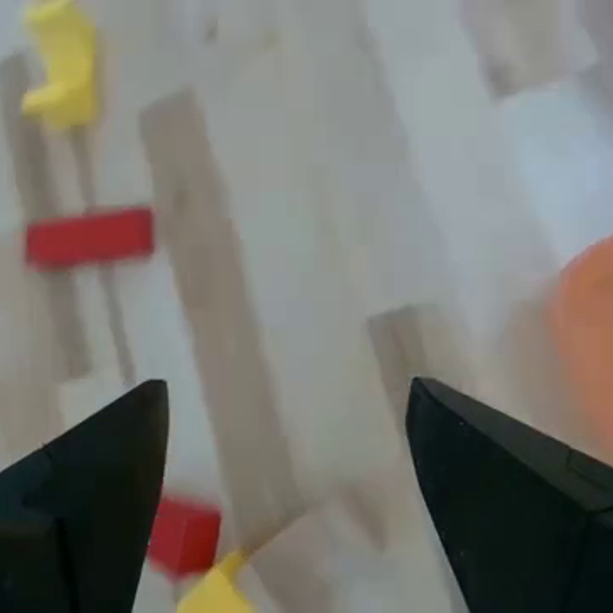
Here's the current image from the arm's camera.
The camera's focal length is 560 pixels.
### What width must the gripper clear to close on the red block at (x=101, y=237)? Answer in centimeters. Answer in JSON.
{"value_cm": 2.7}

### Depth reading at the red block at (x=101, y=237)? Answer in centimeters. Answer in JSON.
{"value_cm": 30.4}

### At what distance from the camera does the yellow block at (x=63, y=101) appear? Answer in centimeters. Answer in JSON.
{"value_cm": 30.5}

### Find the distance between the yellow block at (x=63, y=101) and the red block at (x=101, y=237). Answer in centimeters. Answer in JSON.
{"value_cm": 7.8}

